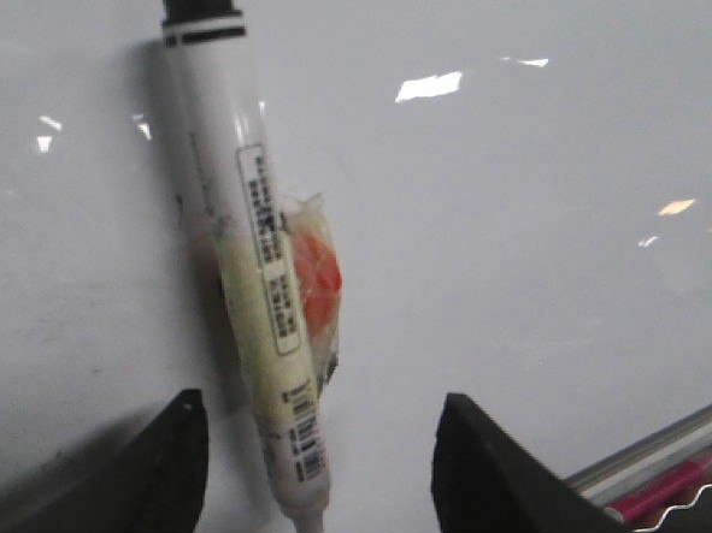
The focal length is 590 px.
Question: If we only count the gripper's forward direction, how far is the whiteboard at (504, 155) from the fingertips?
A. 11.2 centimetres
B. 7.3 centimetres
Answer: B

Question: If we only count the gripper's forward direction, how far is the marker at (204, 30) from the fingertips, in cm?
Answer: 1.5 centimetres

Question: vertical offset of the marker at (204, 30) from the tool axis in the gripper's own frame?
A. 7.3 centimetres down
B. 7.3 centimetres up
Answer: B

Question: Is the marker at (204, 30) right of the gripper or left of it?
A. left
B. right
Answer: A

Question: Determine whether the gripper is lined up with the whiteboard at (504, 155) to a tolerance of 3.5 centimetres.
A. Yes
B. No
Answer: B

